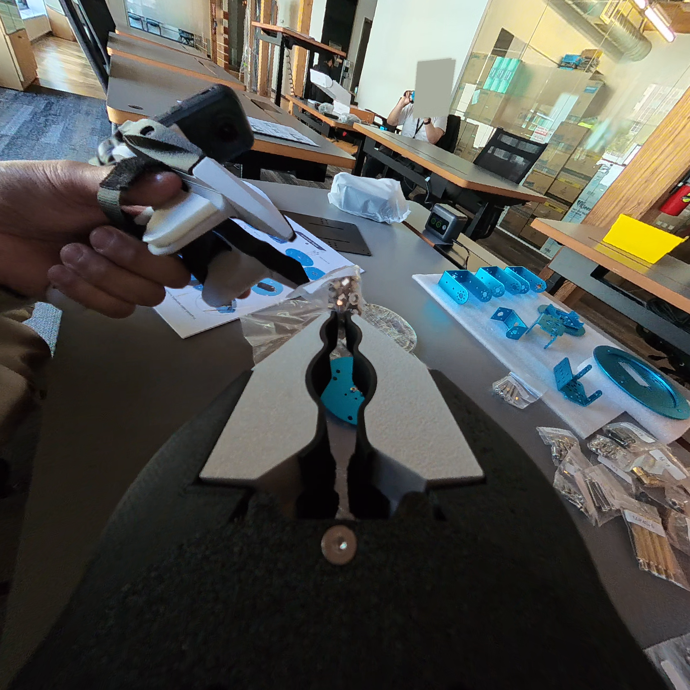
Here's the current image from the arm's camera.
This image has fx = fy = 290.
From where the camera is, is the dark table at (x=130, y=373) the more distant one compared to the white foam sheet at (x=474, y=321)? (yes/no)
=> no
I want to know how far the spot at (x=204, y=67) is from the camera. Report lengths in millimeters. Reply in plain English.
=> The spot at (x=204, y=67) is at a depth of 2105 millimeters.
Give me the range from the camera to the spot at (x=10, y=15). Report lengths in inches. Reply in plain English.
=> The depth of the spot at (x=10, y=15) is 115.0 inches.
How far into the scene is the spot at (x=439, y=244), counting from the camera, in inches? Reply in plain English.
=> The spot at (x=439, y=244) lies at roughly 25.3 inches from the camera.
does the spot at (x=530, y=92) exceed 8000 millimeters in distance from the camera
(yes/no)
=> no
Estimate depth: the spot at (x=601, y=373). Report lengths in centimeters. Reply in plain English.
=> Along the camera's viewing axis, the spot at (x=601, y=373) is 37.9 centimeters out.
